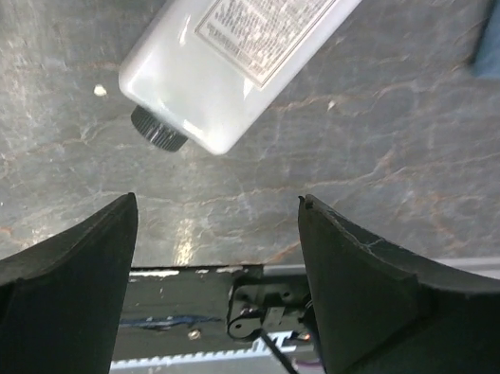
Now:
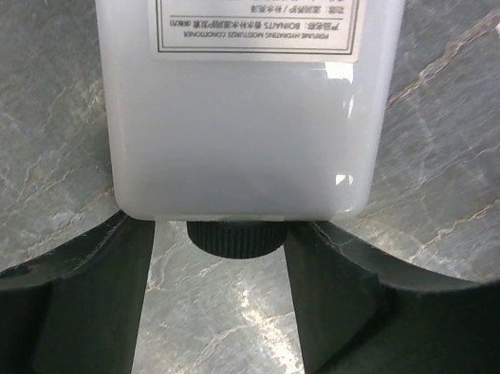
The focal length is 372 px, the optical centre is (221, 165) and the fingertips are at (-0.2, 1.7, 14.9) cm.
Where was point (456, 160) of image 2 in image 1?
[281, 156]
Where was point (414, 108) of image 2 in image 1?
[278, 118]
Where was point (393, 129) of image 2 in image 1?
[264, 123]
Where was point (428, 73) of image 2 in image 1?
[293, 105]
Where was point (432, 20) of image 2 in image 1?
[307, 82]
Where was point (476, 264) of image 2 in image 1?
[261, 217]
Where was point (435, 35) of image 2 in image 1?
[305, 90]
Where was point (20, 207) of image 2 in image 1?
[30, 40]
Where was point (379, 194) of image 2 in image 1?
[238, 153]
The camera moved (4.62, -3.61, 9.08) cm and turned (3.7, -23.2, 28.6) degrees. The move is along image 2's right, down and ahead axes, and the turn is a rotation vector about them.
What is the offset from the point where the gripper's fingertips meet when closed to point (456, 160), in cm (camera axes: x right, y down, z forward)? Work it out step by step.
Same point in image 1: (281, 156)
Lens distortion: small
Corrected for the turn = (281, 156) rotated by (-3.7, 23.2, -28.6) degrees = (441, 107)
Shift in y = 107 − 160 = -53 px
Pixels from centre = 107 − 165 = -58 px
Depth = (focal length × move down − pixels from centre × move ahead) / shift = (372 × (-3.61) − (-58) × 9.08) / (-53) = (-1342.92 − (-526.64)) / (-53) = -816.28 / (-53) = 15.4 cm
Right of the camera = (x − centre x) × depth / focal length = (456 − 221) × 15.4 / 372 = 9.7 cm
Down from the camera = (y − centre y) × depth / focal length = (160 − 165) × 15.4 / 372 = -0.2 cm
Offset = (right, down, depth) − fingertips = (9.7, -0.2, 15.4) − (-0.2, 1.7, 14.9) = (9.9, -1.9, 0.5) cm
Would the fingertips close on that exact spot? no
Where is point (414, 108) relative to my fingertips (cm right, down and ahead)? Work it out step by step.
Same point in image 1: (278, 118)
Lens distortion: small
Corrected for the turn = (278, 118) rotated by (-3.7, 23.2, -28.6) degrees = (414, 72)
Shift in y = 72 − 108 = -36 px
Pixels from centre = 72 − 165 = -93 px
Depth = (focal length × move down − pixels from centre × move ahead) / shift = (372 × (-3.61) − (-93) × 9.08) / (-36) = (-1342.92 − (-844.44)) / (-36) = -498.48 / (-36) = 13.8 cm
Right of the camera = (x − centre x) × depth / focal length = (414 − 221) × 13.8 / 372 = 7.2 cm
Down from the camera = (y − centre y) × depth / focal length = (108 − 165) × 13.8 / 372 = -2.1 cm
Offset = (right, down, depth) − fingertips = (7.2, -2.1, 13.8) − (-0.2, 1.7, 14.9) = (7.4, -3.8, -1.1) cm
Would the fingertips close on that exact spot? no
